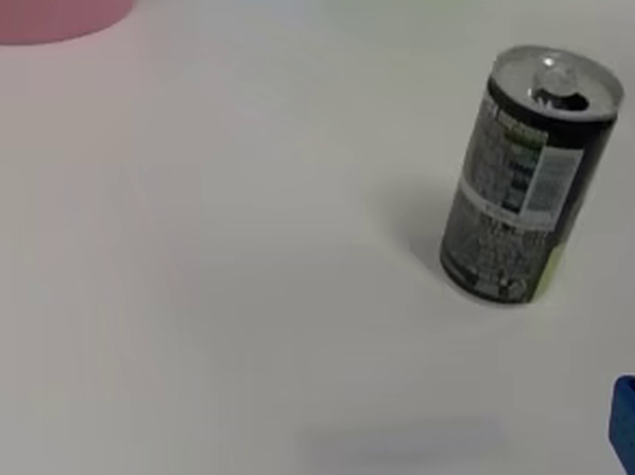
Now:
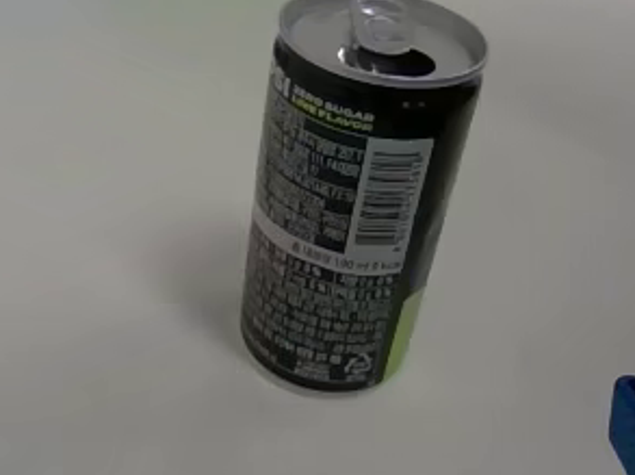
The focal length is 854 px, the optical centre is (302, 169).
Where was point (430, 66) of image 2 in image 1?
[585, 104]
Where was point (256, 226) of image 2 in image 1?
[461, 192]
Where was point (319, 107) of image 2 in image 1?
[515, 125]
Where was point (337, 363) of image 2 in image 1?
[504, 284]
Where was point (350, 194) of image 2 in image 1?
[527, 179]
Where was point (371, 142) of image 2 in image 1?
[544, 149]
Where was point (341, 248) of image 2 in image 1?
[517, 211]
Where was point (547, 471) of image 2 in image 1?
out of view
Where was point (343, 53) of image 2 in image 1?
[531, 91]
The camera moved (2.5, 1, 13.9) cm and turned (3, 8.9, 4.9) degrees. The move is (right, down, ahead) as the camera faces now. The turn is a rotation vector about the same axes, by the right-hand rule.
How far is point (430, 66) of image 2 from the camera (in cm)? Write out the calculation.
Same point in image 1: (585, 104)
Lens distortion: small
With the camera's turn undone = (585, 104) rotated by (-3, -8.9, -4.9) degrees = (439, 133)
Shift in y = 133 - 66 = 67 px
Pixels from centre = 133 - 169 = -36 px
Depth = (focal length * move down - pixels from centre * move ahead) / shift = (854 * 1 - (-36) * 13.9) / 67 = (854 - (-500.4)) / 67 = 1354.4 / 67 = 20.2 cm
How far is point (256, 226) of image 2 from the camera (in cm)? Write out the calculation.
Same point in image 1: (461, 192)
Lens distortion: small
With the camera's turn undone = (461, 192) rotated by (-3, -8.9, -4.9) degrees = (330, 228)
Shift in x = 330 - 256 = 74 px
Pixels from centre = 330 - 302 = 28 px
Depth = (focal length * move right - pixels from centre * move ahead) / shift = (854 * 2.5 - 28 * 13.9) / 74 = (2135 - 389.2) / 74 = 1745.8 / 74 = 23.6 cm
